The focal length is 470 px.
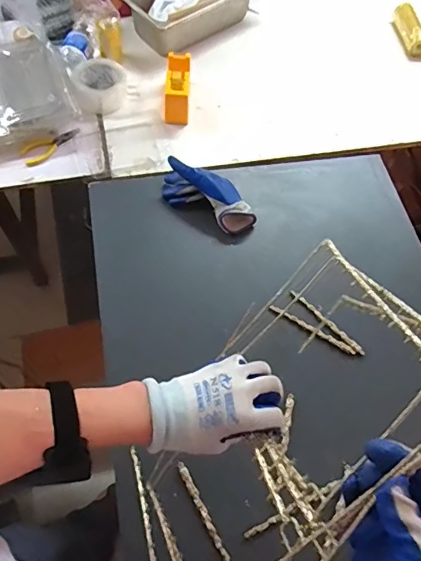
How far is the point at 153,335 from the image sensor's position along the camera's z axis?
84.2 cm

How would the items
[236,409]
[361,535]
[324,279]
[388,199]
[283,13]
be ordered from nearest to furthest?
[361,535] → [236,409] → [324,279] → [388,199] → [283,13]

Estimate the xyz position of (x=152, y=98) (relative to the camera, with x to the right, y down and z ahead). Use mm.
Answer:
(-126, -393, 998)

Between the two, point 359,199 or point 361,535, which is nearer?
point 361,535

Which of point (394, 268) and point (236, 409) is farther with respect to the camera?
point (394, 268)

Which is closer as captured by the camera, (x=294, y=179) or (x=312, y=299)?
(x=312, y=299)

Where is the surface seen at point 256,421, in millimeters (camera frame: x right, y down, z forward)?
(43, 131, 435)

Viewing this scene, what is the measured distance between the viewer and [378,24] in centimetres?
119.2

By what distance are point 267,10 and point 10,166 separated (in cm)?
76.3

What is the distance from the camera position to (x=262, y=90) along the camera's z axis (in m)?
1.055

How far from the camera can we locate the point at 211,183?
825 mm

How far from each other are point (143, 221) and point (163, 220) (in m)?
0.037

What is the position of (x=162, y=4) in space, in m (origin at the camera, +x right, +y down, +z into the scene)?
(-0.108, -0.616, 1.028)

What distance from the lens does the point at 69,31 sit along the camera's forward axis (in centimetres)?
102.7

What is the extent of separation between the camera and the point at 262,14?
1.178m

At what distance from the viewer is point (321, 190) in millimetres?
926

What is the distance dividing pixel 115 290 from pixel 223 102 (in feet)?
1.631

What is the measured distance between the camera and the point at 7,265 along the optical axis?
147.6 centimetres

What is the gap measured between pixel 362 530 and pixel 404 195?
1398mm

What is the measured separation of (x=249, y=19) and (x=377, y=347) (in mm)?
875

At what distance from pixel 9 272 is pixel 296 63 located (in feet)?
3.449

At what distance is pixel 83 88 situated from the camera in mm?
972

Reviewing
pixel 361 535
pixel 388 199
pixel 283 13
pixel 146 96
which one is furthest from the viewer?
pixel 283 13
